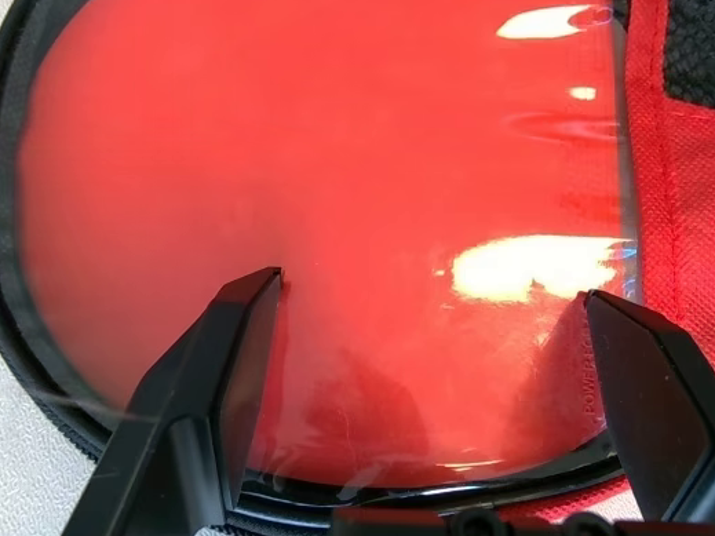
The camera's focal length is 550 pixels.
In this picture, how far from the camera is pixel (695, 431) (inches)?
3.1 inches

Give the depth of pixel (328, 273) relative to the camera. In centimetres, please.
13.2 centimetres

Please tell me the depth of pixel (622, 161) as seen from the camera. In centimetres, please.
14.6 centimetres

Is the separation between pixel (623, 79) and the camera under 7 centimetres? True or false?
False

